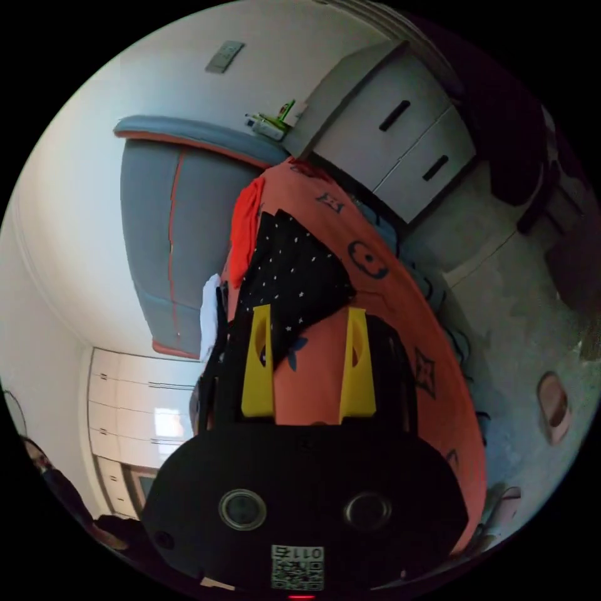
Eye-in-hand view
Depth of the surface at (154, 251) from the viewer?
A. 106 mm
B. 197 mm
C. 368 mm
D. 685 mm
D.
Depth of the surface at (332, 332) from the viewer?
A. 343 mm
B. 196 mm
B.
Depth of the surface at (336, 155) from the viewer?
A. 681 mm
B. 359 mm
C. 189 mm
B.
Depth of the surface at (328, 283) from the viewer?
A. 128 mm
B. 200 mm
B.
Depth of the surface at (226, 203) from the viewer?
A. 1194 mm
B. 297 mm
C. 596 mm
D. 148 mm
C.
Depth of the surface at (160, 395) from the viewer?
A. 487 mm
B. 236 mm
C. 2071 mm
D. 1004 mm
C.
